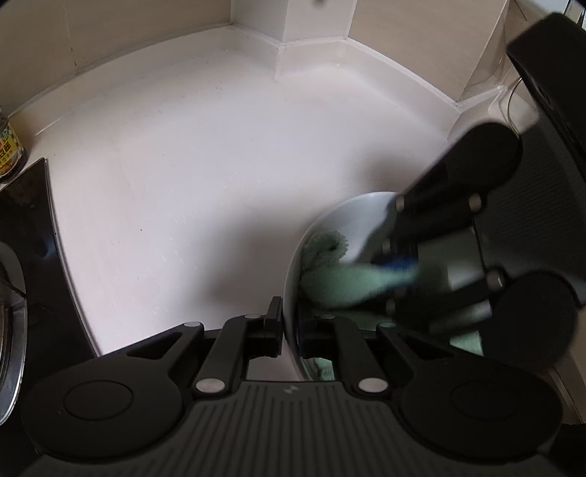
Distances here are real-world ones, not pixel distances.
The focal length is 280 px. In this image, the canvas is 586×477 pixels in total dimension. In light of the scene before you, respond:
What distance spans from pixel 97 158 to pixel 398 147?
0.440 m

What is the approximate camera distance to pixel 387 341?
0.263ft

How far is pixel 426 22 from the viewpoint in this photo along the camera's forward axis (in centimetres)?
25.9

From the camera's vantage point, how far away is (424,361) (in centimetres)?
6.4

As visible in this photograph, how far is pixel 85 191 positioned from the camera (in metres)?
0.274

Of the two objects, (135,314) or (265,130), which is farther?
(265,130)

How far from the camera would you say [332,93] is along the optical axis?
0.429 metres

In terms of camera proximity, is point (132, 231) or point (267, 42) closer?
point (132, 231)

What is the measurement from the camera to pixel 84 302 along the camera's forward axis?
0.210 meters

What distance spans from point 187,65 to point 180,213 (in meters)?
0.336

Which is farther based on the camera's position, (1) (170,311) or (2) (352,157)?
(2) (352,157)

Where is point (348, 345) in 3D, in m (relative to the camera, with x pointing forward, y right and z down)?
(0.080, 0.017, 0.033)

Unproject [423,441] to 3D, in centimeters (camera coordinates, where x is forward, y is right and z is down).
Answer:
(3.8, 2.5, 3.9)

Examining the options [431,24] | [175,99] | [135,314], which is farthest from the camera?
[175,99]

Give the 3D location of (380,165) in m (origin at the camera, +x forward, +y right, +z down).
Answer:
(0.356, 0.119, -0.099)

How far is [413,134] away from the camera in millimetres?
411

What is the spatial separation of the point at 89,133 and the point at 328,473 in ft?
1.582

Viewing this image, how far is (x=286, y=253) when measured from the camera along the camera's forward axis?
270 millimetres

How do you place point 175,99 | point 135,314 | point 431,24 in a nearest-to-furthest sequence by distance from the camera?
point 135,314 → point 431,24 → point 175,99

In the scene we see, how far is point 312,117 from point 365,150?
9.6 centimetres

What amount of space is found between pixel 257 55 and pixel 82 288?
1.463 ft

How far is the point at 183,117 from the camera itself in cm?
35.9

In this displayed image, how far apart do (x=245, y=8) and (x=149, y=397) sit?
0.488 metres
